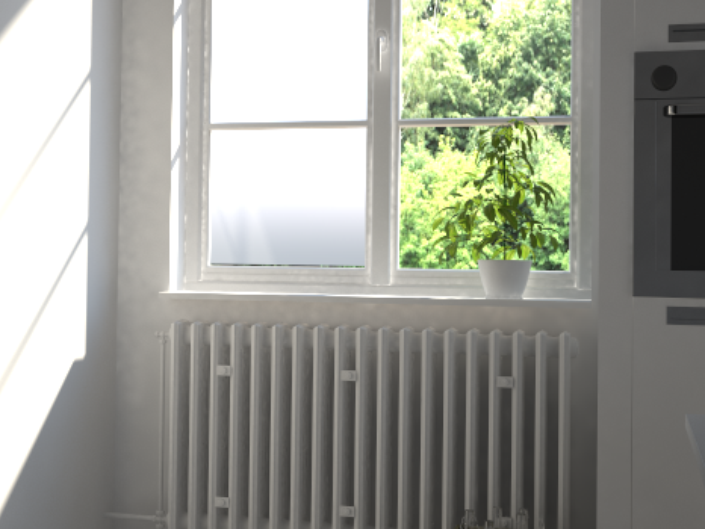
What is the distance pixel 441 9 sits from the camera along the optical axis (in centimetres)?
1243

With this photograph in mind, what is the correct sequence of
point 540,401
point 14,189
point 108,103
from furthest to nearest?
point 108,103, point 540,401, point 14,189

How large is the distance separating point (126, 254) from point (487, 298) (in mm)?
1148

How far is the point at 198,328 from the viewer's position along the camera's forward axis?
4.04 meters

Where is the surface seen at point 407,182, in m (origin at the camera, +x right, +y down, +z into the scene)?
(0.49, -0.75, 12.36)

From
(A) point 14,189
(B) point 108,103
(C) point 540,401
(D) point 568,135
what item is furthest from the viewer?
(D) point 568,135

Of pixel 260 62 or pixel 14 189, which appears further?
pixel 260 62

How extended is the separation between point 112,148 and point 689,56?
1771 millimetres

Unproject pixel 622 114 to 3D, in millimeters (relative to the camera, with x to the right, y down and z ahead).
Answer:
(668, -377, 3447)

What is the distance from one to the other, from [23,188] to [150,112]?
774 millimetres

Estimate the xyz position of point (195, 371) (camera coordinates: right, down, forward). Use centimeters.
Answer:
(-47, 32, 404)

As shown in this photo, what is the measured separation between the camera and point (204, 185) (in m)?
4.38

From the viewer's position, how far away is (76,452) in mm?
3946

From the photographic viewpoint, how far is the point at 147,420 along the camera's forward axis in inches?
167

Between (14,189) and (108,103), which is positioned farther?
(108,103)

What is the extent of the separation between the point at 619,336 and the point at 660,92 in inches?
24.1

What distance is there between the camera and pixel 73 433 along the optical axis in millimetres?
3922

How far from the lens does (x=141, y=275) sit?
424cm

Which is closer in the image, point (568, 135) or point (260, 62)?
point (260, 62)

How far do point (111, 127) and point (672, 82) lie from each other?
1728 millimetres

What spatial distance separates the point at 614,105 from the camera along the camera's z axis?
136 inches

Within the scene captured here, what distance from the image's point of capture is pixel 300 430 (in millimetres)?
3987

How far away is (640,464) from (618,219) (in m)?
0.61
